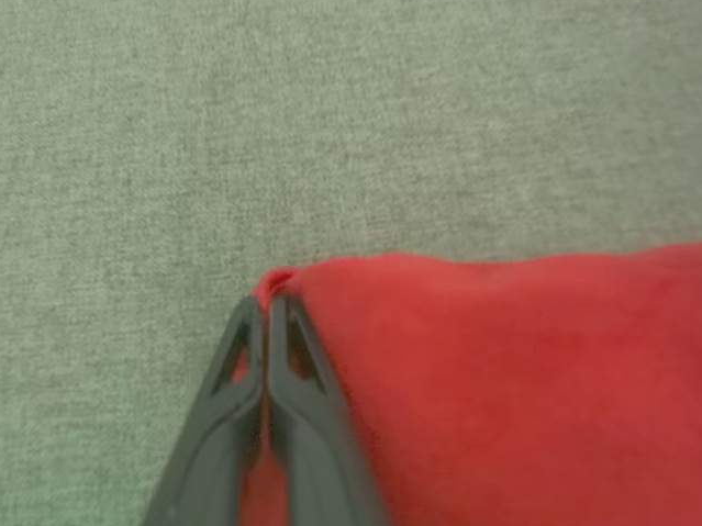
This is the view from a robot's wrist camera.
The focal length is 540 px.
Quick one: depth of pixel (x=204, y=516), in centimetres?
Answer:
Roughly 6.1 centimetres.
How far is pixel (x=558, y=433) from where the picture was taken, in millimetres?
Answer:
Pixel (x=558, y=433) sits about 92 millimetres away.
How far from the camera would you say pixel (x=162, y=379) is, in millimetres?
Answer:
95 millimetres.
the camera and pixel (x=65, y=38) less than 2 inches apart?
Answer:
no
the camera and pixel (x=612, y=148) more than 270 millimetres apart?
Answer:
no
